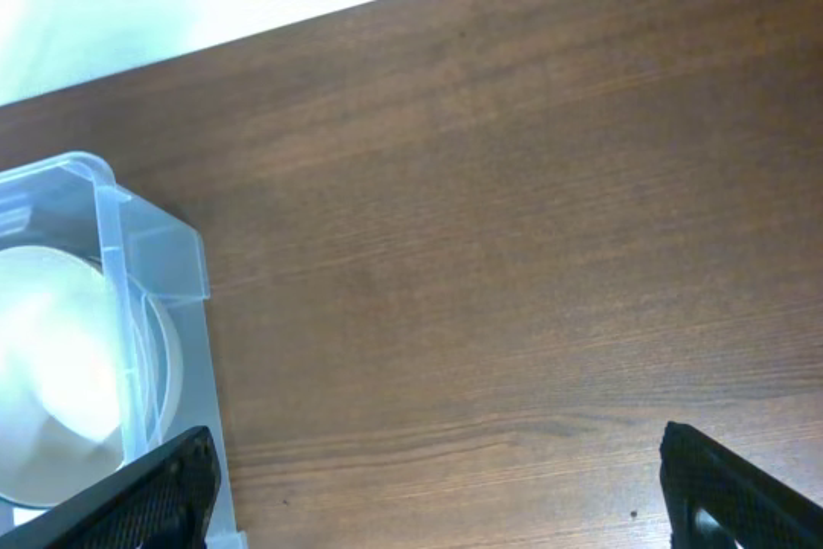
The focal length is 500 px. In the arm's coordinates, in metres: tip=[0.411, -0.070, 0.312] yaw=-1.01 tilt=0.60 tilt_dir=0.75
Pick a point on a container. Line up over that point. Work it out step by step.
Container: pixel (55, 205)
Spot straight below the gripper: (478, 376)
Gap right in the image ≈ -0.322 m
Gap up in the image ≈ 0.129 m
Image right, in the arm's axes = (cos(yaw), sin(yaw)) = (cos(-1.01), sin(-1.01)) = (0.532, -0.847)
Image up, in the arm's axes = (-sin(yaw), cos(yaw)) = (0.847, 0.532)
Move = gap right * image right + gap up * image up = -0.322 * (0.532, -0.847) + 0.129 * (0.847, 0.532) = (-0.062, 0.341) m
Goal = tip + move = (0.411, -0.070) + (-0.062, 0.341) = (0.349, 0.271) m
Length of the move = sqrt((-0.062)^2 + 0.341^2) = 0.347 m
Lined up already (within 0.02 m)? 0.347 >= 0.02, so no
